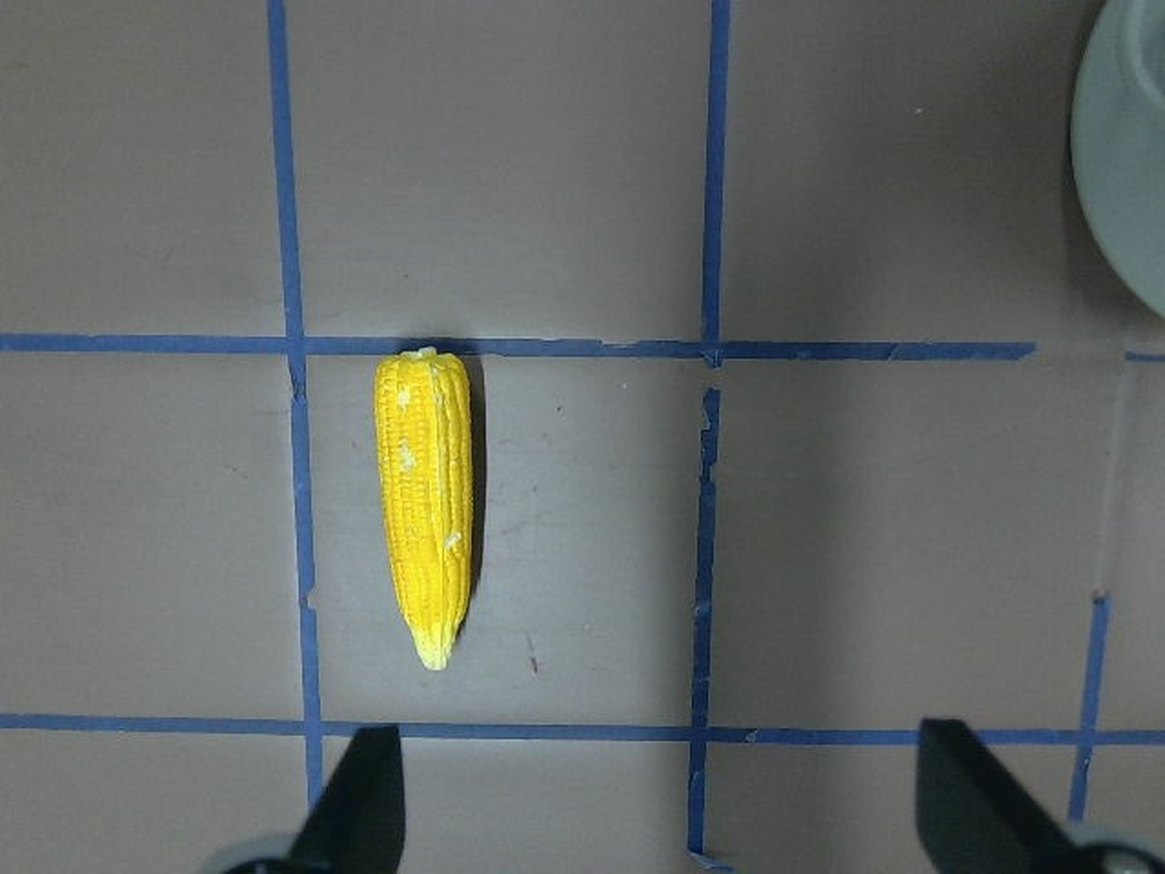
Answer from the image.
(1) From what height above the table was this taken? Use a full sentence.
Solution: The lens's height over the table is 16.4 in.
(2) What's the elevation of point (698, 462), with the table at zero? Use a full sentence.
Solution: Point (698, 462) is 0.0 in above the table.
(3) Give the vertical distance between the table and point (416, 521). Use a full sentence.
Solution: Measured up from the table, point (416, 521) is at 1.6 in.
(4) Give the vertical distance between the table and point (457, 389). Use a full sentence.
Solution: Point (457, 389) is 0.9 in above the table.
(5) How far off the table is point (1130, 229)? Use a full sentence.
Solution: Relative to the table, the height of point (1130, 229) is 0.7 in.
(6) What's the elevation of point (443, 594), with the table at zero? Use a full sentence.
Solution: Relative to the table, the height of point (443, 594) is 1.5 in.
